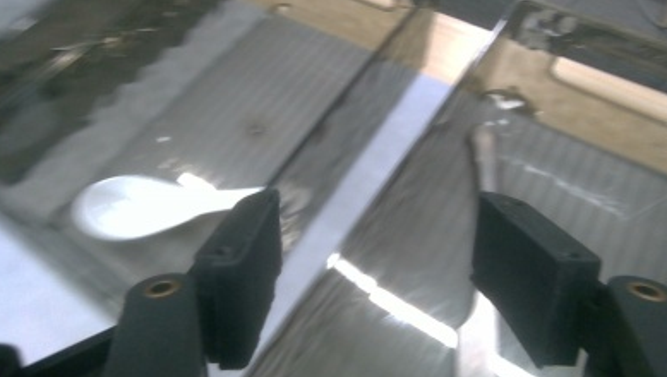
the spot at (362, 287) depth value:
21.6 centimetres.
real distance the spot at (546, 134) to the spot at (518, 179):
4.5 centimetres.
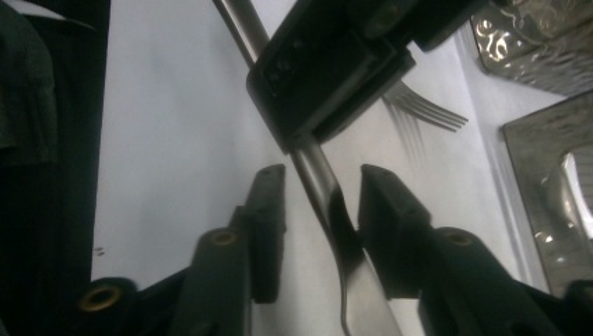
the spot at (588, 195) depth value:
18.7 centimetres.
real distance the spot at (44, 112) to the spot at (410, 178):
19.7 centimetres.
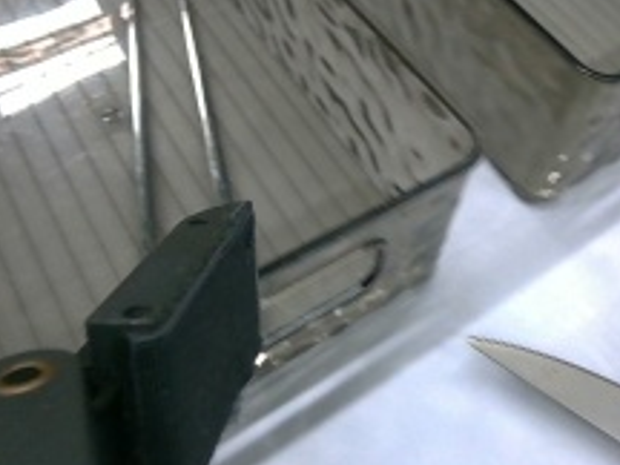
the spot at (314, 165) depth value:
25.4 centimetres.
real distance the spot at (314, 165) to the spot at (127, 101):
8.4 centimetres.
